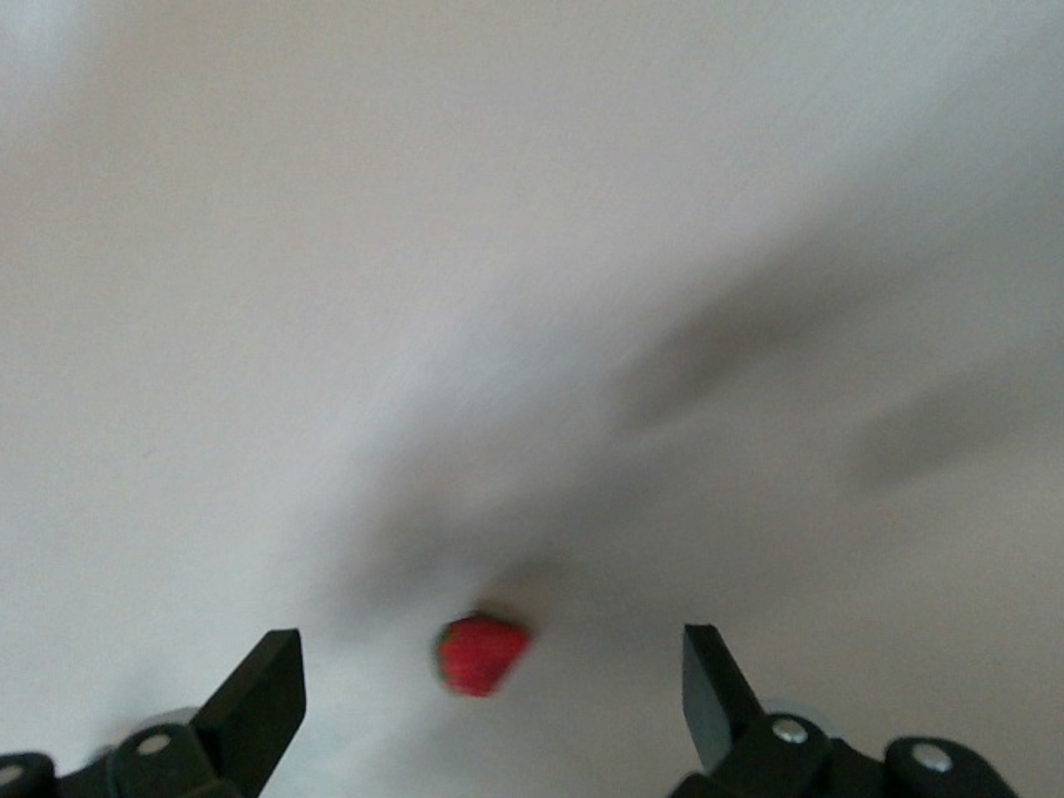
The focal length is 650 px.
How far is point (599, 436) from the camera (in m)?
0.225
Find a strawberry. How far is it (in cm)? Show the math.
Position in the image: (481, 655)
Opposite edges: (447, 625), (507, 673)
Apparent span = sqrt((507 - 447)^2 + (673 - 625)^2) = 77 px
Actual span: about 3.2 cm
Depth = focal length * actual span / apparent span = 650 * 3.2 / 77 = 27.0 cm
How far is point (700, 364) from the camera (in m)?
0.204
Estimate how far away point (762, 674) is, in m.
0.231
